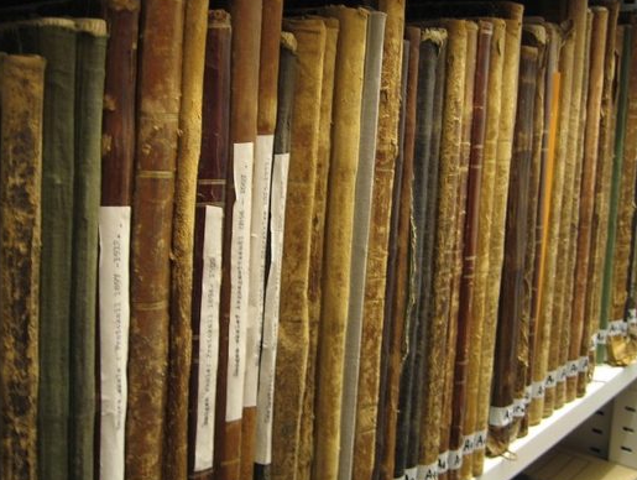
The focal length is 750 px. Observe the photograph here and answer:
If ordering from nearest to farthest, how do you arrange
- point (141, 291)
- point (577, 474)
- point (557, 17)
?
point (141, 291) < point (557, 17) < point (577, 474)

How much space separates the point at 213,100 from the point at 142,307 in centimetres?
13

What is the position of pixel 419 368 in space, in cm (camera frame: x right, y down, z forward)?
(9, 11, 67)

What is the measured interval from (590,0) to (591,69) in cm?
18

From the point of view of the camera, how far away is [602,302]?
3.21ft

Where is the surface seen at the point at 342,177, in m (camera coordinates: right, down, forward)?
(0.02, -0.05, 0.55)

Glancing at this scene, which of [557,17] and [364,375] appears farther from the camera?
[557,17]

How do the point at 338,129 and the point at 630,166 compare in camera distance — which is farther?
the point at 630,166

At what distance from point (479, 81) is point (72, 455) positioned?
0.45 metres

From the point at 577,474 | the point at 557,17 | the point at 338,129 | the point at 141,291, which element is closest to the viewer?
the point at 141,291

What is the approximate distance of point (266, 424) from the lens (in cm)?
54

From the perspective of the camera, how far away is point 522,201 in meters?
0.75

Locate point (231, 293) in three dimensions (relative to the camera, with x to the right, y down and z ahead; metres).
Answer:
(-0.06, 0.04, 0.50)

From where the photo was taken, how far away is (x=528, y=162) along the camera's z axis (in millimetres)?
751

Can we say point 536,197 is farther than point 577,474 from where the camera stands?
No

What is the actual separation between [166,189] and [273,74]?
0.37 ft

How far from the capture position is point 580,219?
882mm

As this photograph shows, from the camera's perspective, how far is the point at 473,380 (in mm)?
737

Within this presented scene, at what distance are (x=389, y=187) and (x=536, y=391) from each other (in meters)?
0.39

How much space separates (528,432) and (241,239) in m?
0.51

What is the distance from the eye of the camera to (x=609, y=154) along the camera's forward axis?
0.91 metres

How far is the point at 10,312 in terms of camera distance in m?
0.40

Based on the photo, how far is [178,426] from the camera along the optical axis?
48cm
